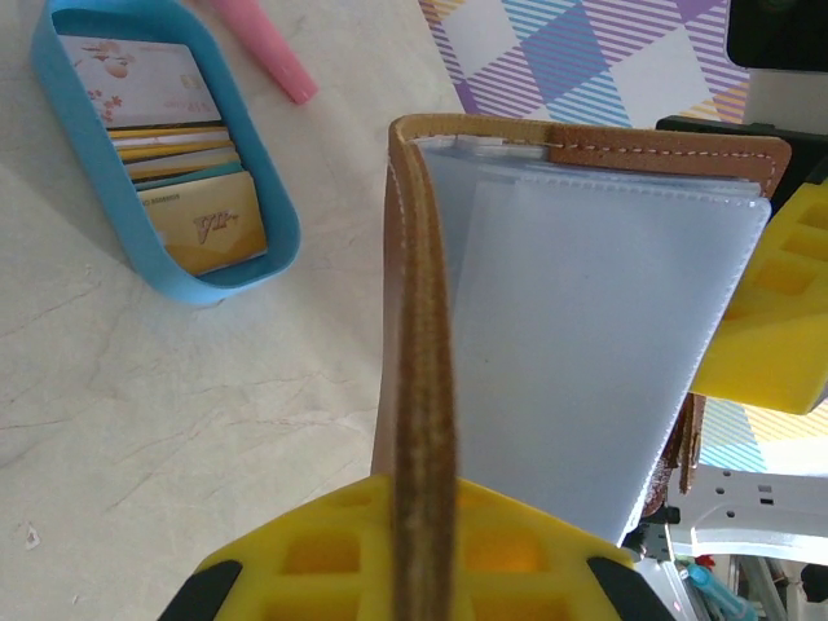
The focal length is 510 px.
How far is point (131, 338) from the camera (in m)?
0.285
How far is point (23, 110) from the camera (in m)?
0.276
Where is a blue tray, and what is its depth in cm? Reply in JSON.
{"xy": [214, 286], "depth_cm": 28.3}
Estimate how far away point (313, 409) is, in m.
0.364
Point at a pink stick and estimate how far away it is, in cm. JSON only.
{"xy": [265, 44], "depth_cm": 39.6}
